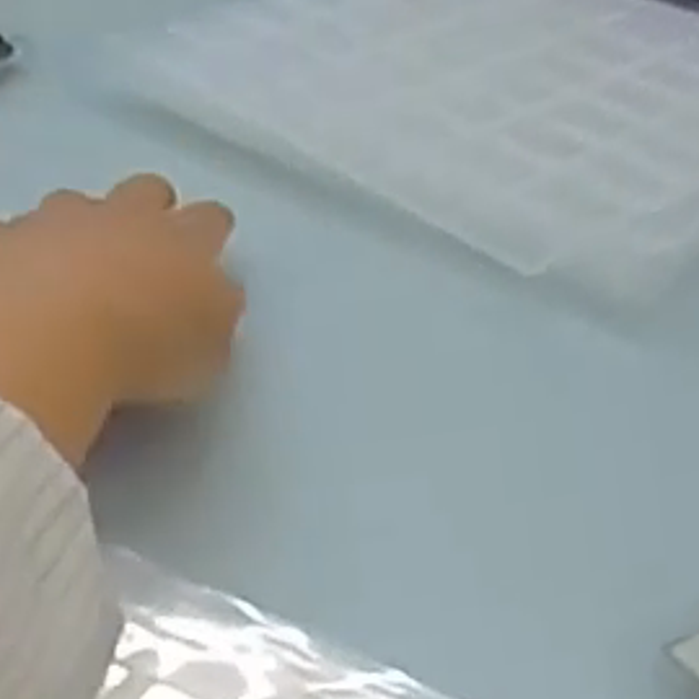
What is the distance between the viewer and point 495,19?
0.708m

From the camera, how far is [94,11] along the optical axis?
0.761 meters

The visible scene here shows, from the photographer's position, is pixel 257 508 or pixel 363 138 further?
pixel 363 138

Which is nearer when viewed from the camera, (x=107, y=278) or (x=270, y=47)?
(x=107, y=278)

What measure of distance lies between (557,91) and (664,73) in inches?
2.94

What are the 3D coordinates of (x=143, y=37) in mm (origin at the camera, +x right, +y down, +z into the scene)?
(-95, -144, 725)

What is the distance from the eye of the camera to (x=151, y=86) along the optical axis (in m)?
0.671

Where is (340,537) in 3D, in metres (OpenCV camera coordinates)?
(-0.003, 0.070, 0.556)

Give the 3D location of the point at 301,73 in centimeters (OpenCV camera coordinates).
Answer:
(-2.0, -11.9, 67.2)

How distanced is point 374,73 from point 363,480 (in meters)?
0.197

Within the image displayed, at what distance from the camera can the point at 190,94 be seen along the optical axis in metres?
0.662

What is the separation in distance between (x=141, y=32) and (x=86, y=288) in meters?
0.361

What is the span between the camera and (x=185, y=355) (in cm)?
44.4

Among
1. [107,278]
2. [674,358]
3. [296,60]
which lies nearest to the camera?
[107,278]

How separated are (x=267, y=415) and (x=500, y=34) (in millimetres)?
235

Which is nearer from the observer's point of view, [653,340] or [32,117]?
[653,340]

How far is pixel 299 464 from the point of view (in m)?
0.555

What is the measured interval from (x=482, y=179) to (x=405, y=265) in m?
0.051

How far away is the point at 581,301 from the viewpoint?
0.548 m

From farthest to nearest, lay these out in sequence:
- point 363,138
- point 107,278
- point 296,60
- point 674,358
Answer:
point 296,60
point 363,138
point 674,358
point 107,278

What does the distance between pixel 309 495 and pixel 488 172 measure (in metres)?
0.143

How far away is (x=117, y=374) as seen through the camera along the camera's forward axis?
1.311 ft

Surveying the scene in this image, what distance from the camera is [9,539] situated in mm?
272
